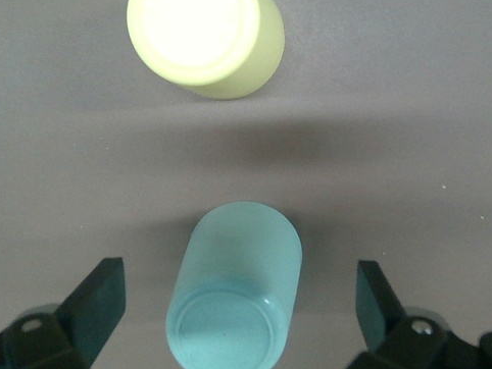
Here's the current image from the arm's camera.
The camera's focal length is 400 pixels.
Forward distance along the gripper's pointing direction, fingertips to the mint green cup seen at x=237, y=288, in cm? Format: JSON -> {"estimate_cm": 0.9}
